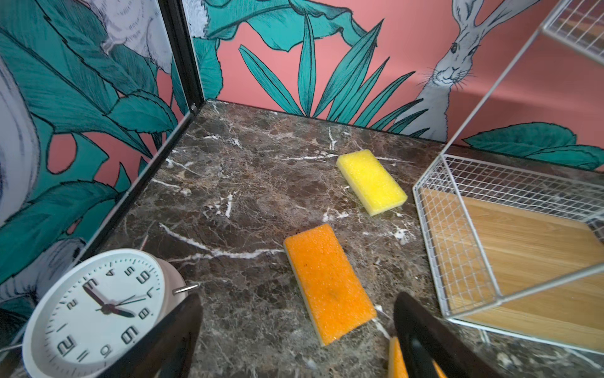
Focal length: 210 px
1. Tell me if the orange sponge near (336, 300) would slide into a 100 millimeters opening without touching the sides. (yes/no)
Yes
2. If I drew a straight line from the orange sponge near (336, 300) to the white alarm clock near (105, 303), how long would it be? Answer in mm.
225
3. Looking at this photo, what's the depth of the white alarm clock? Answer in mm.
193
